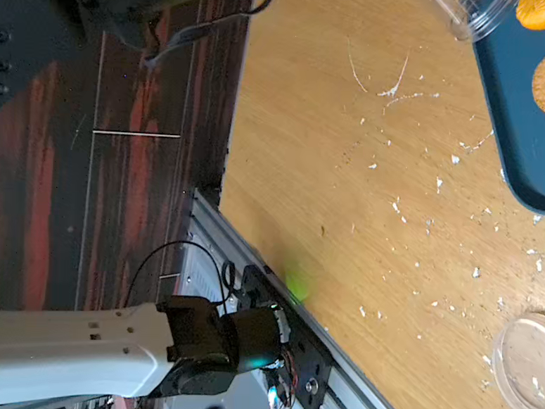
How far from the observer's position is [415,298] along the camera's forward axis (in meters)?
0.406

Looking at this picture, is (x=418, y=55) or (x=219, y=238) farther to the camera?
(x=219, y=238)

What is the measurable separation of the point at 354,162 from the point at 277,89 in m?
0.179

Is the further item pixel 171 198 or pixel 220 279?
pixel 171 198

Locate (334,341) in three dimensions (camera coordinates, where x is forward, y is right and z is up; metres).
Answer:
(0.515, 0.070, -0.134)

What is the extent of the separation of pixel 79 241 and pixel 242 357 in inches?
13.97

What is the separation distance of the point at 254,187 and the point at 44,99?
277mm

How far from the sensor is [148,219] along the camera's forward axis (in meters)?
0.827

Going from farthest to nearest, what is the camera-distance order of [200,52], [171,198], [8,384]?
[171,198] > [200,52] > [8,384]

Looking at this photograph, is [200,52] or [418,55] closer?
[418,55]

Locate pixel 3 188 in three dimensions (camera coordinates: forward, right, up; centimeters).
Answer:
(72.7, -31.9, 2.5)

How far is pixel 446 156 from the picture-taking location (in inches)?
14.50

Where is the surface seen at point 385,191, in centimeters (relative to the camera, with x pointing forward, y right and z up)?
(43.8, 10.8, 1.1)

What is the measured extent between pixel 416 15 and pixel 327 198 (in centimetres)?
20.6

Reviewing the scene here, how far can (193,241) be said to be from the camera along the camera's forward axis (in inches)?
33.45

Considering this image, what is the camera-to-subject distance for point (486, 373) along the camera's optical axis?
34.1cm

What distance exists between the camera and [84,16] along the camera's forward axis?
0.238 metres

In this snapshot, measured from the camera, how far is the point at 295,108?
57.2cm

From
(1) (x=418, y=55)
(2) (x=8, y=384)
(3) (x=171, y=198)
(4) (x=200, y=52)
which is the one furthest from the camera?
(3) (x=171, y=198)

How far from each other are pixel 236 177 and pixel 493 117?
17.72 inches

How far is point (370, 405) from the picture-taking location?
46.2cm

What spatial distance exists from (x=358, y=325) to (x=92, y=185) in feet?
1.507

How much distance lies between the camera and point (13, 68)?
0.242m
